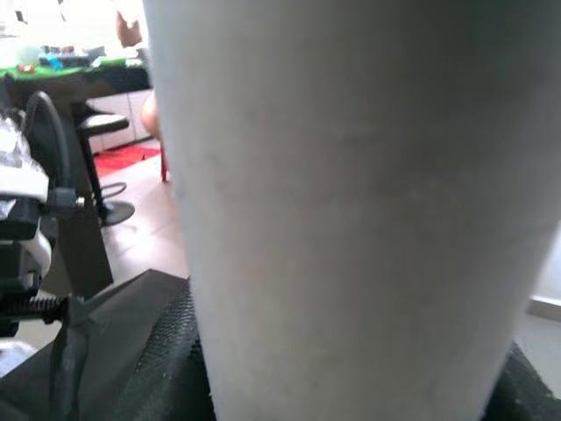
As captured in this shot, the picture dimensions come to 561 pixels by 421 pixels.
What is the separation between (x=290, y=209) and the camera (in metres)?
0.049

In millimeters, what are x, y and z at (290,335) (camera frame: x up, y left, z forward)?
(-20, -1, 56)

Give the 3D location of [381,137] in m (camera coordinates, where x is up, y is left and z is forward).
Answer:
(0.009, -0.012, 0.044)

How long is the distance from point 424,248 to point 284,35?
3.3cm

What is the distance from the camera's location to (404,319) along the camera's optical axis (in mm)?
53

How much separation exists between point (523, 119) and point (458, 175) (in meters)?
0.010

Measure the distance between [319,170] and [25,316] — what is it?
0.862 feet

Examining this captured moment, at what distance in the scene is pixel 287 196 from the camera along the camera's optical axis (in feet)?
0.159

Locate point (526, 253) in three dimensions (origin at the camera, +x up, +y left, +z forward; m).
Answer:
(-0.007, -0.036, 0.052)

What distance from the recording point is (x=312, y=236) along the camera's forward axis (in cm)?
5.0

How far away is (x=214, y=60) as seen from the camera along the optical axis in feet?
0.151

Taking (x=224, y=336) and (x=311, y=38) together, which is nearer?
(x=311, y=38)

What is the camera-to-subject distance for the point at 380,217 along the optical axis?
4.7cm

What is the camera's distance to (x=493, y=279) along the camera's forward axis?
0.052 meters

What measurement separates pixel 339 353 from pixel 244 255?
22mm

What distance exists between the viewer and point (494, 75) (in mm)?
43

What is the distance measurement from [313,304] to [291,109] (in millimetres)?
28

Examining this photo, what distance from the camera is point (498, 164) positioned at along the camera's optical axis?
0.045m

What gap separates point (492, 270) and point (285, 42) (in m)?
0.043
